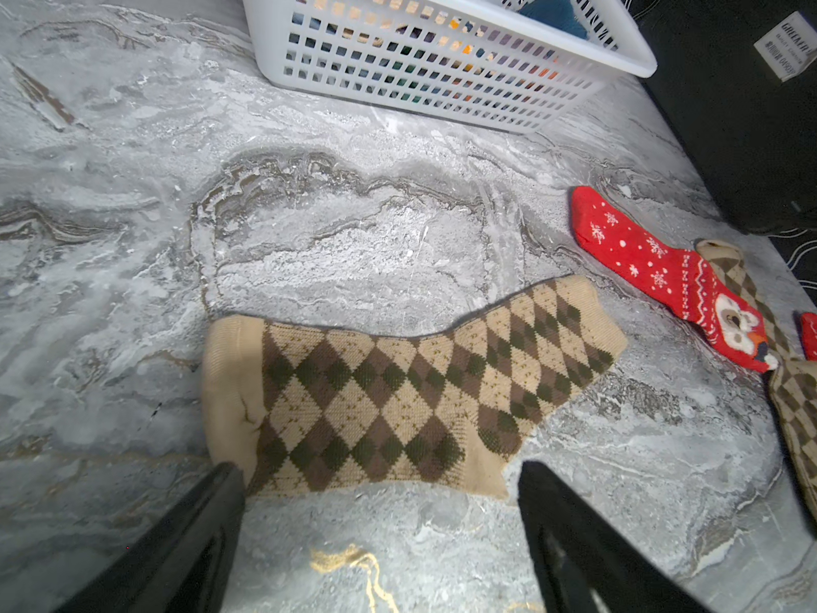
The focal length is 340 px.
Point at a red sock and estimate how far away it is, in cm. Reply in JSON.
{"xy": [671, 273], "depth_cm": 34.5}
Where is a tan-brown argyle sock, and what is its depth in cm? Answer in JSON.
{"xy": [331, 409], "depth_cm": 18.1}
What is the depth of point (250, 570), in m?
0.146
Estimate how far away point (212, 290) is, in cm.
18.6
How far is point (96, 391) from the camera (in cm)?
15.0
